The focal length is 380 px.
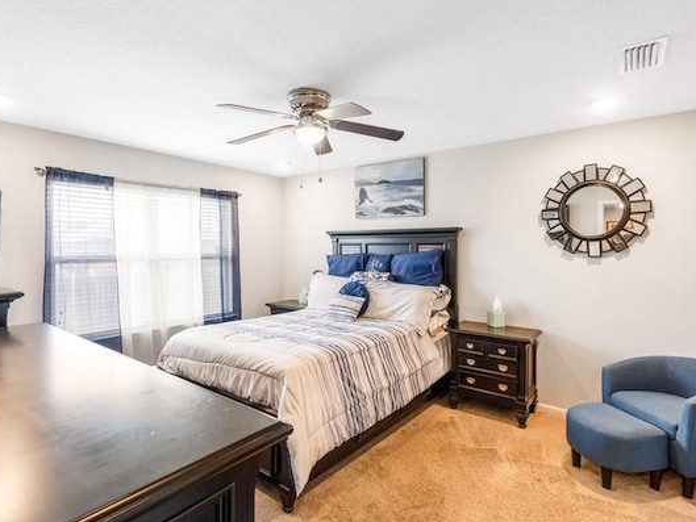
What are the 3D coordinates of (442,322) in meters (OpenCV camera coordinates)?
(0.90, 0.58, 3.51)

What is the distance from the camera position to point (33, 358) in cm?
154

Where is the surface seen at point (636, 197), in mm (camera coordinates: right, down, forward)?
(2272, -498, 2875)

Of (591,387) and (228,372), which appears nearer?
(228,372)

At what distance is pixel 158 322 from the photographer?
406 cm

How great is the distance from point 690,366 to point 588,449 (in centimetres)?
99

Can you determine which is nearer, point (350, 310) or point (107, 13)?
point (107, 13)

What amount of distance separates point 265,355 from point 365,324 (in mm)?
1121

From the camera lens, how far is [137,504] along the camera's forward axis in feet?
2.19

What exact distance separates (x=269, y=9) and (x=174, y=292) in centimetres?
333

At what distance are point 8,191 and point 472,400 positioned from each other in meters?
4.39

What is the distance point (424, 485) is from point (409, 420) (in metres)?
0.90

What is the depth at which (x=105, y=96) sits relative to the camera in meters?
2.61

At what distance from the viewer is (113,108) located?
281 cm

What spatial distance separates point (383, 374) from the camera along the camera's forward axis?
274 cm

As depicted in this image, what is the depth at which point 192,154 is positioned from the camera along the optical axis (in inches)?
162

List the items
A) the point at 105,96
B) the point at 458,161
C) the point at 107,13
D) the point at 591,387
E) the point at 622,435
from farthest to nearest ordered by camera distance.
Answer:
the point at 458,161, the point at 591,387, the point at 105,96, the point at 622,435, the point at 107,13

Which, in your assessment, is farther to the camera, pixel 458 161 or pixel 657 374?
pixel 458 161

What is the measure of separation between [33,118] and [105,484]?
11.4 ft

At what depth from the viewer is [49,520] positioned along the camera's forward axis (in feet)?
2.00

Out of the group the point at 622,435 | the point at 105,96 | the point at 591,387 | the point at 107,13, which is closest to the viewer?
the point at 107,13

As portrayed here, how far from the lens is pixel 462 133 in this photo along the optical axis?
3311mm

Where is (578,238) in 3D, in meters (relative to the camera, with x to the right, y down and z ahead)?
(1.94, -0.19, 3.10)
